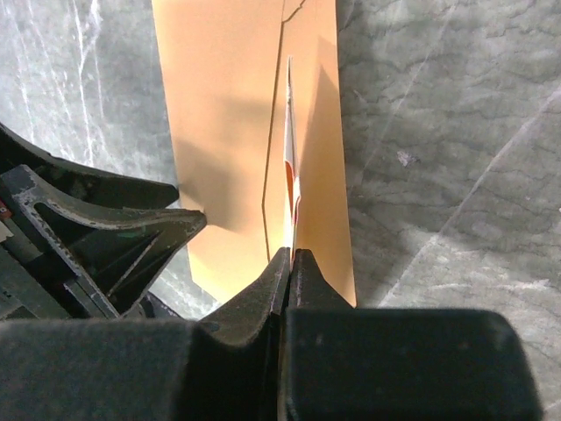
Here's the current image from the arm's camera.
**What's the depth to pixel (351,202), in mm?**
172 mm

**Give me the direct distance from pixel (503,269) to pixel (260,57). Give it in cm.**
13.5 cm

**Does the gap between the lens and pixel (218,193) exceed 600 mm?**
no

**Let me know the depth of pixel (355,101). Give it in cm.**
15.0 cm

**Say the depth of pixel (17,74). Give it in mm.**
415 mm

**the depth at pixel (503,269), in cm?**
13.5 cm

